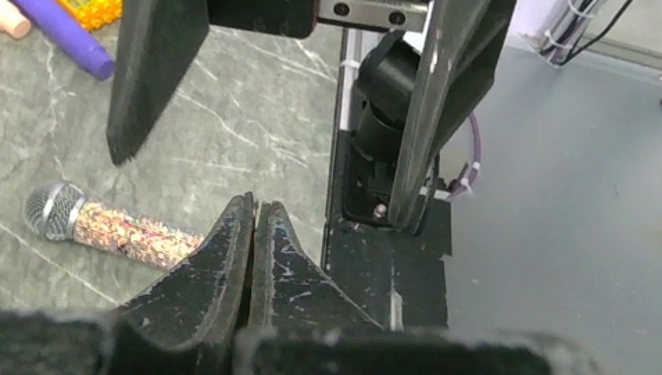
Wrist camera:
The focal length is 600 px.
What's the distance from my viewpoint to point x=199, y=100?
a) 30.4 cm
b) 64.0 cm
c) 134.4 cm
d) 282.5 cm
b
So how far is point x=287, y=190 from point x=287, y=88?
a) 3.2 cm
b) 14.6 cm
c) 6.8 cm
b
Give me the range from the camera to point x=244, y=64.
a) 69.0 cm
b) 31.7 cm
a
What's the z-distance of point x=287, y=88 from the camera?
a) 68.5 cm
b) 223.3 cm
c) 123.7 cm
a
